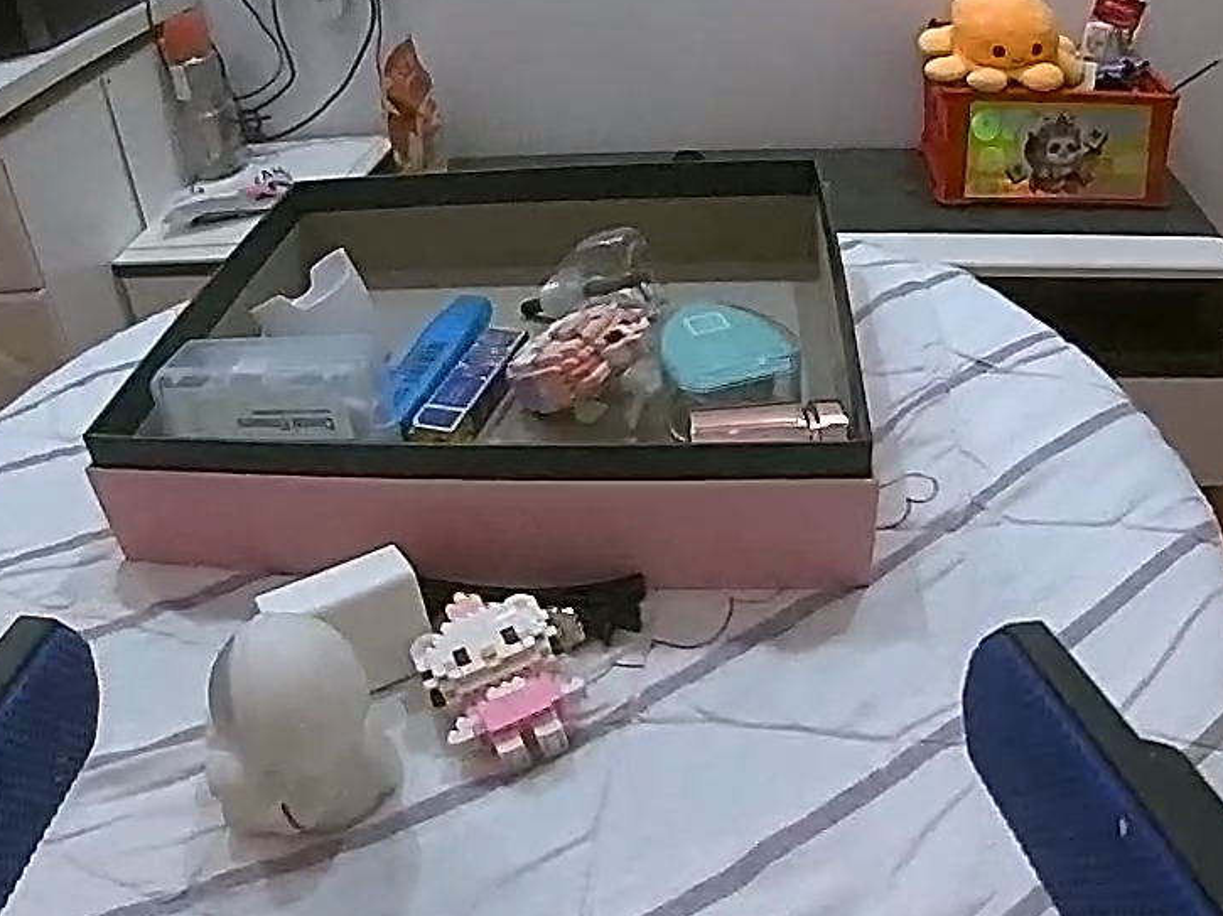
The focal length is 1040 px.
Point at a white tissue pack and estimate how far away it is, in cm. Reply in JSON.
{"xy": [317, 294], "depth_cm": 44.8}
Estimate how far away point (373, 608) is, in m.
0.312
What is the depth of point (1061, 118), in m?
1.155
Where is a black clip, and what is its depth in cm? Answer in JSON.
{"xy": [619, 604], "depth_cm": 33.0}
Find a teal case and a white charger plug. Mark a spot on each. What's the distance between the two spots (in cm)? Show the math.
Teal case: pixel (724, 351), depth ≈ 39.5 cm
White charger plug: pixel (358, 598), depth ≈ 31.0 cm
Offset in the image plane ≈ 14.7 cm
Depth offset = 39.5 - 31.0 = 8.5 cm
Straight-line distance = √(offset in the image plane² + depth offset²) = √(14.7² + 8.5²) = 17.0 cm
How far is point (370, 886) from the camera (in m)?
0.253
